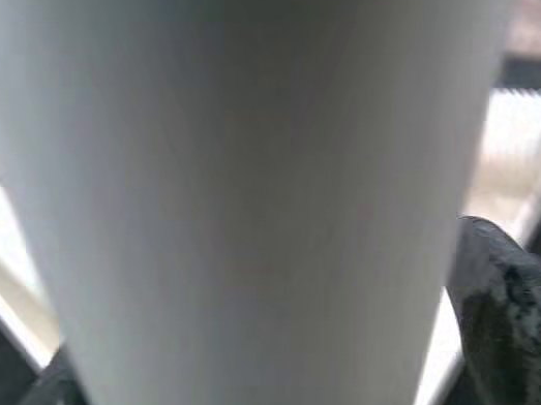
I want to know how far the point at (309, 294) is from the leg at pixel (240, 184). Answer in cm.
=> ~1.7 cm
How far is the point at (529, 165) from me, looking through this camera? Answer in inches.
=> ~8.9 in
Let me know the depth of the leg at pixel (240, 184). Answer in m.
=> ~0.047 m
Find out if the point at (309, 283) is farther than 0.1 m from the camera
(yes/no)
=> No
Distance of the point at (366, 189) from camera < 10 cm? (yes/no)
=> Yes
